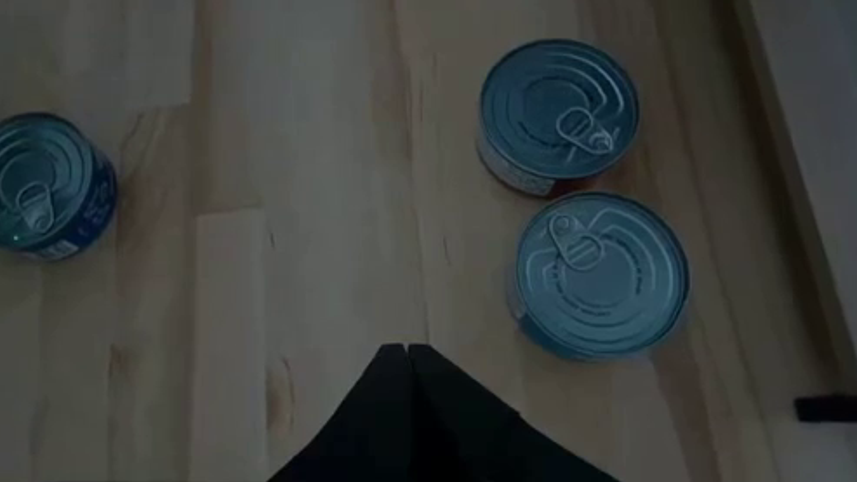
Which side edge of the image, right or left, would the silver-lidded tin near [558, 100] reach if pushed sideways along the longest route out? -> left
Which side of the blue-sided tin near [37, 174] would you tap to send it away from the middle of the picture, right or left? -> right
